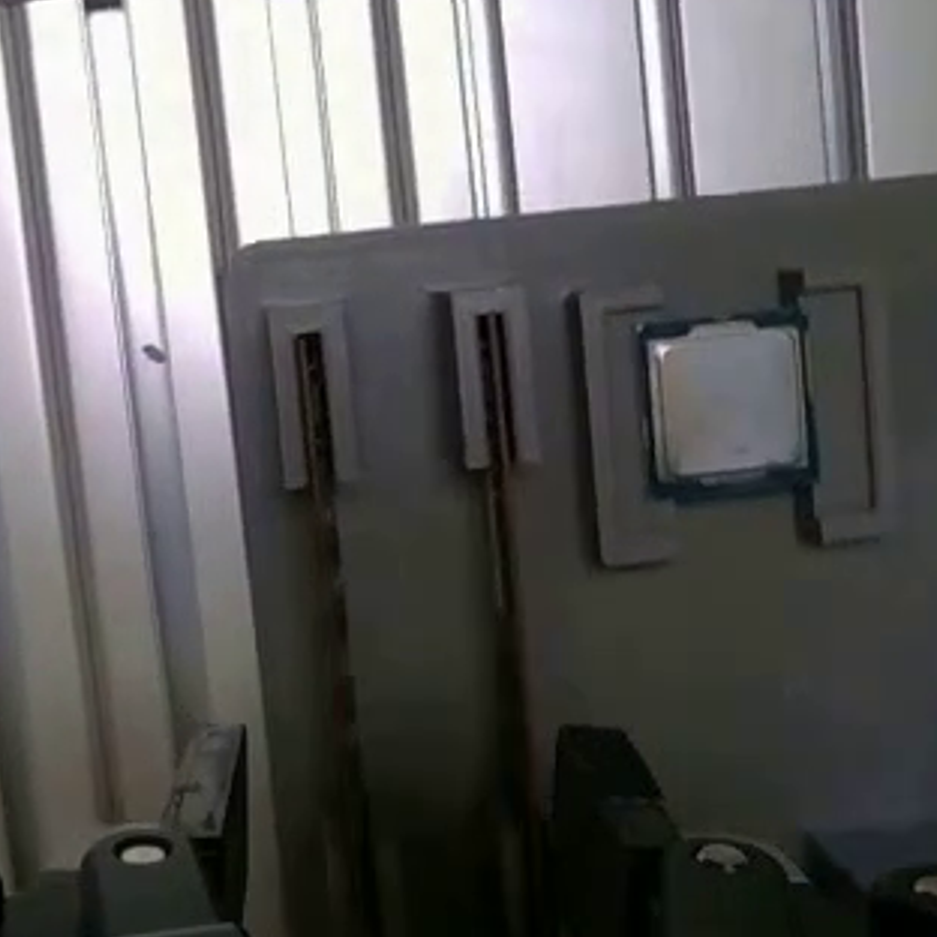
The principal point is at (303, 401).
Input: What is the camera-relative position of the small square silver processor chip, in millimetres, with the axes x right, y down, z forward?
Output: (87, -4, 244)
